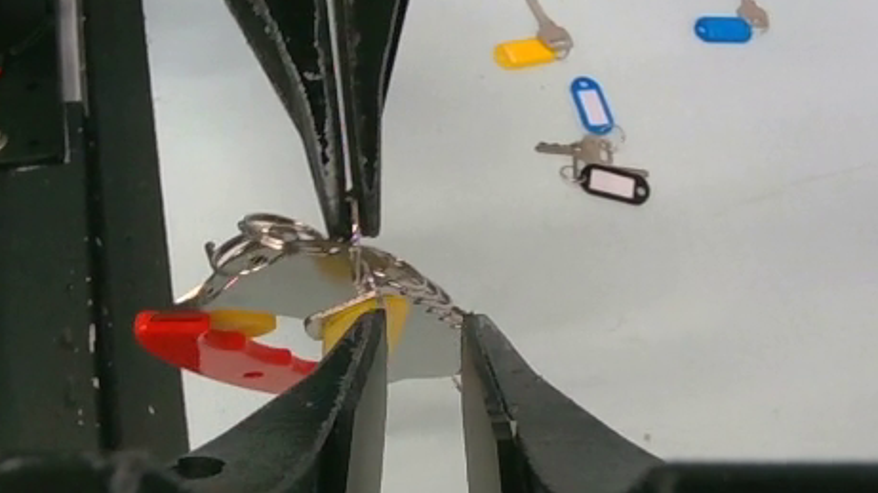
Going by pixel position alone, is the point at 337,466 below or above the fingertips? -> Below.
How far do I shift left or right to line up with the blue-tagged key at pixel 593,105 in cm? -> 11.5cm right.
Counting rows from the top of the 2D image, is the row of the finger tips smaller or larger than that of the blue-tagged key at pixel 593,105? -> Larger.
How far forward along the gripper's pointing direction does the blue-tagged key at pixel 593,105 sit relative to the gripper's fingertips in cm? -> 31.8cm.
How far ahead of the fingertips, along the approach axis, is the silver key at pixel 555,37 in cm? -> 37.2cm.
